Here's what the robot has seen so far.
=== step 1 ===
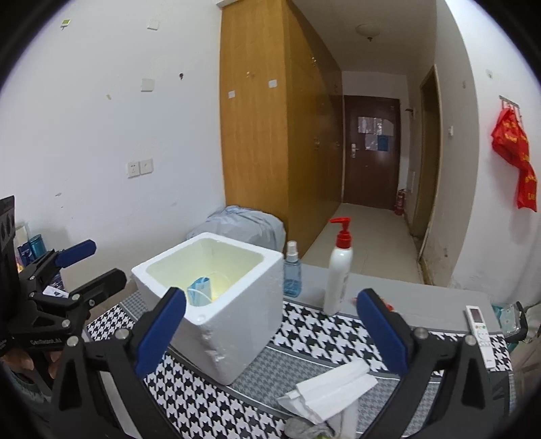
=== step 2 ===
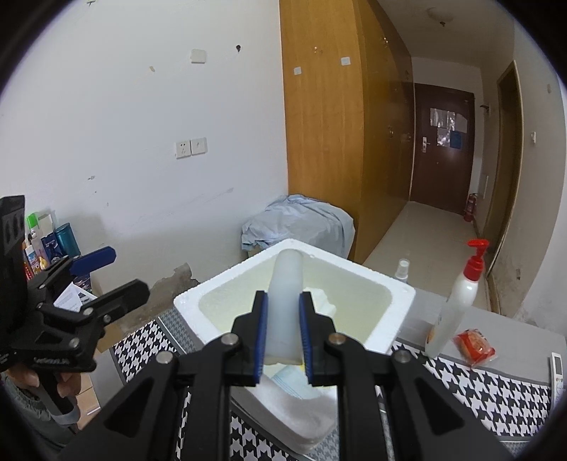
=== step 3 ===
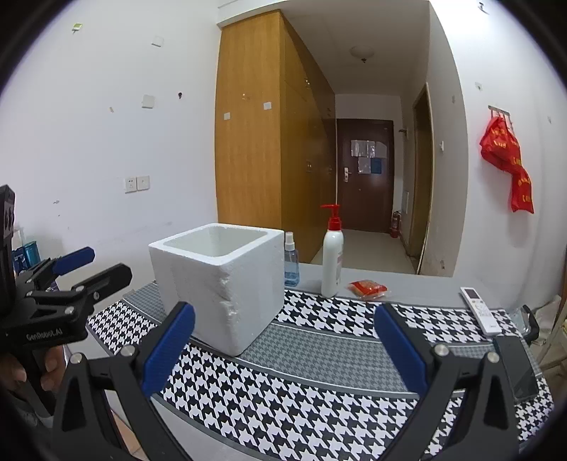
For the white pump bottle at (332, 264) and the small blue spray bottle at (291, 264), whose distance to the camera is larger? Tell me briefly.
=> The small blue spray bottle.
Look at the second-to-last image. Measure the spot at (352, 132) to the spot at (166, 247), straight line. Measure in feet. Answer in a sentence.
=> I get 4.1 ft.
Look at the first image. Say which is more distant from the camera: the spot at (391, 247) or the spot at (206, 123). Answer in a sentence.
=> My answer is the spot at (391, 247).
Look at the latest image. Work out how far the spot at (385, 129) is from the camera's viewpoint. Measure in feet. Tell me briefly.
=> Around 10.2 ft.
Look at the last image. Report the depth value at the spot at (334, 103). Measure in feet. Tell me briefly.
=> About 10.6 ft from the camera.
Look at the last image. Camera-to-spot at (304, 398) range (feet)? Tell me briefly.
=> Roughly 0.7 ft.
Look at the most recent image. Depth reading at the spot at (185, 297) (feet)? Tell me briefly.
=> Somewhere near 1.0 ft.
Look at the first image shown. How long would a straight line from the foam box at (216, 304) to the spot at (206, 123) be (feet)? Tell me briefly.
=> Somewhere around 5.0 ft.
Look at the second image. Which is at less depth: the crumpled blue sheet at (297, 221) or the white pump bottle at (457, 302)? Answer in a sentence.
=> The white pump bottle is nearer.
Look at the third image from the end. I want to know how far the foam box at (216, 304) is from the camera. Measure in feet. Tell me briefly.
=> Depth: 0.7 ft.
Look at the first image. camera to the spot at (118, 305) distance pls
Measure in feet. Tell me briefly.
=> 1.3 ft or so.
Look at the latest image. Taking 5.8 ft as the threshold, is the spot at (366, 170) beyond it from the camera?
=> Yes
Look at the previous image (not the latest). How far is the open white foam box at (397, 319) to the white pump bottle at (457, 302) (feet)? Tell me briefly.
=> approx 0.5 ft
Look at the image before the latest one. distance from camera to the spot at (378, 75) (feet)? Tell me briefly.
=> Depth: 3.7 ft.
